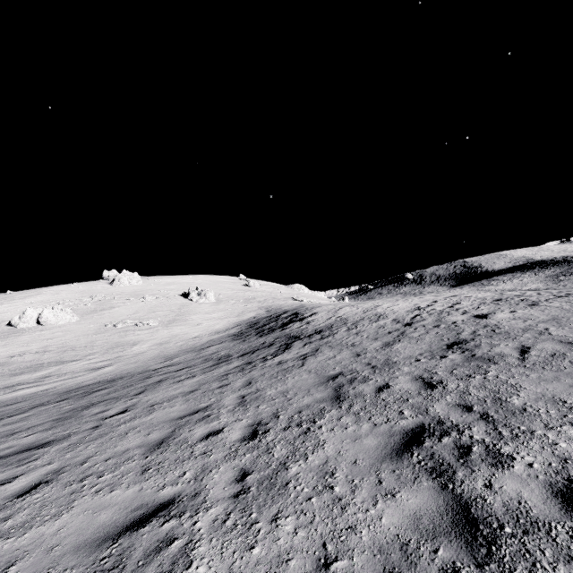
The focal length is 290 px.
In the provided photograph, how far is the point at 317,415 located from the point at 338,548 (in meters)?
3.28

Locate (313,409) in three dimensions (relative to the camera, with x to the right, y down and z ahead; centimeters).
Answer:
(63, 283, 659)

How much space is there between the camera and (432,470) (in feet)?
12.5

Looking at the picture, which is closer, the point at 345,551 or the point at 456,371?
the point at 345,551

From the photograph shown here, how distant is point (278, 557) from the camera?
2982 millimetres

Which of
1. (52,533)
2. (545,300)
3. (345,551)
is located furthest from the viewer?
(545,300)

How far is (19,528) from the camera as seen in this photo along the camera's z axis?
416 cm

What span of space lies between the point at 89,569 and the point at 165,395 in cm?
762

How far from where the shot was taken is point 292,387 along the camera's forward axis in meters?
8.59

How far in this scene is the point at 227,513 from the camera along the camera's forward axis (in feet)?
12.4

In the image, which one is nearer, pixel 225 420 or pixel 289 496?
pixel 289 496

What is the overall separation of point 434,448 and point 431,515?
1314 mm

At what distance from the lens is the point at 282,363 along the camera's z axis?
1192 centimetres

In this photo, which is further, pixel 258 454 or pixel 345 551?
pixel 258 454

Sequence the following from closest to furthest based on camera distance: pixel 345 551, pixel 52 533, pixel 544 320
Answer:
pixel 345 551 < pixel 52 533 < pixel 544 320

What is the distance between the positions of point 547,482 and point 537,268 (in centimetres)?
9377

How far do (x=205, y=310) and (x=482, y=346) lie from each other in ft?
154

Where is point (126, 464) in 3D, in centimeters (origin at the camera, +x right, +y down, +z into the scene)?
(-312, 347, 560)

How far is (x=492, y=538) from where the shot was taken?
2723mm

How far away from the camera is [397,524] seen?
310 cm

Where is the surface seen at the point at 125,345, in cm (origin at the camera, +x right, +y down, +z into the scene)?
(-1749, 638, 3117)

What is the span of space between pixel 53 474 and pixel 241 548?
4885mm

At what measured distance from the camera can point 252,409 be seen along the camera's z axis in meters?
7.42
